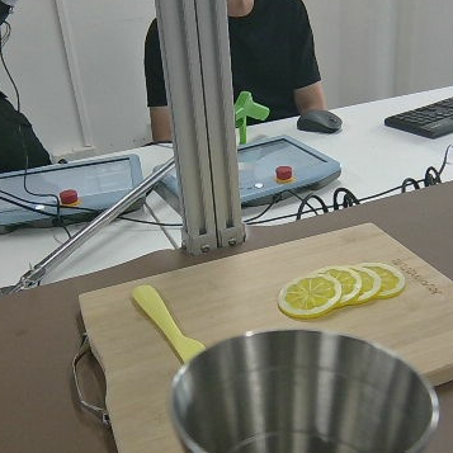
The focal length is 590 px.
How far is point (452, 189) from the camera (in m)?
0.767
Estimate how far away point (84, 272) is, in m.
0.850
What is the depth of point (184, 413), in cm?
13.7
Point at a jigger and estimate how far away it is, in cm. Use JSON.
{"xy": [303, 425], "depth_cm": 16.6}
